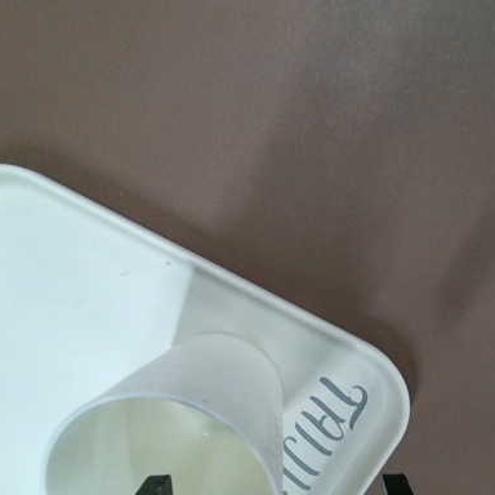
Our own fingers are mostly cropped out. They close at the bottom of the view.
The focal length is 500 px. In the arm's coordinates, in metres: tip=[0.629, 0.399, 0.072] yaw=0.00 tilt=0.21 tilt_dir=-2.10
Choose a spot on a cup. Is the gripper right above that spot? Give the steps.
Cup: pixel (218, 467)
Where the gripper would land: (299, 396)
Error right in the picture ≈ -0.034 m
Error up in the picture ≈ -0.025 m
Picture right, in the arm's axes = (cos(yaw), sin(yaw)) = (cos(0.00), sin(0.00)) = (1.000, 0.000)
Picture up, in the arm's axes = (-sin(yaw), cos(yaw)) = (0.000, 1.000)
Move = error right * picture right + error up * picture up = -0.034 * (1.000, 0.000) + (-0.025) * (0.000, 1.000) = (-0.034, -0.025) m
Goal = tip + move = (0.629, 0.399) + (-0.034, -0.025) = (0.595, 0.374) m
Length of the move = sqrt((-0.034)^2 + (-0.025)^2) = 0.042 m
Lined up (within 0.02 m)? 0.042 >= 0.02, so no
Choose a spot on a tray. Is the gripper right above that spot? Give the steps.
Tray: pixel (49, 297)
Where the gripper would land: (299, 396)
Error right in the picture ≈ -0.114 m
Error up in the picture ≈ 0.046 m
Picture right, in the arm's axes = (cos(yaw), sin(yaw)) = (cos(0.00), sin(0.00)) = (1.000, 0.000)
Picture up, in the arm's axes = (-sin(yaw), cos(yaw)) = (0.000, 1.000)
Move = error right * picture right + error up * picture up = -0.114 * (1.000, 0.000) + 0.046 * (0.000, 1.000) = (-0.114, 0.046) m
Goal = tip + move = (0.629, 0.399) + (-0.114, 0.046) = (0.515, 0.445) m
Length of the move = sqrt((-0.114)^2 + 0.046^2) = 0.123 m
Lined up (within 0.02 m)? 0.123 >= 0.02, so no
